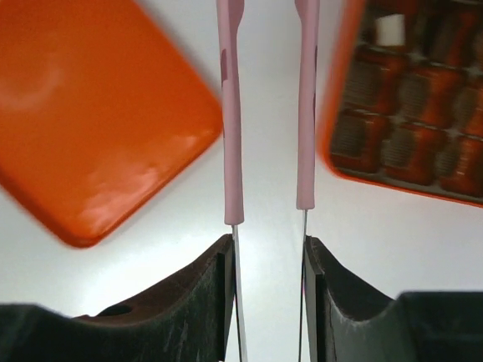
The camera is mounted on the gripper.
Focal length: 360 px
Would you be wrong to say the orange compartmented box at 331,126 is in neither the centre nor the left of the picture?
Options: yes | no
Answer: no
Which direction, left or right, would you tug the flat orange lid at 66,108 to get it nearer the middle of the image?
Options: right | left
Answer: right
